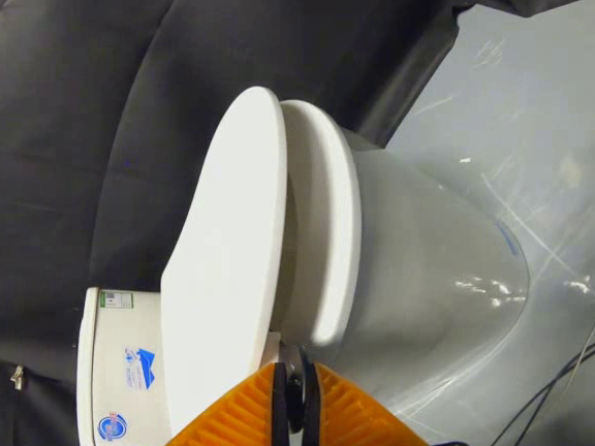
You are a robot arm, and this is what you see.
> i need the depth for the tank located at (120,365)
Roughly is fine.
46 centimeters
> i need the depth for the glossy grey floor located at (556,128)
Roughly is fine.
42 centimeters
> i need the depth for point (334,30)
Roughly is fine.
64 centimeters
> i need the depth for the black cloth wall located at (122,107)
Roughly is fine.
60 centimeters
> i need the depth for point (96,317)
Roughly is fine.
52 centimeters
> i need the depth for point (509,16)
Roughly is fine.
50 centimeters
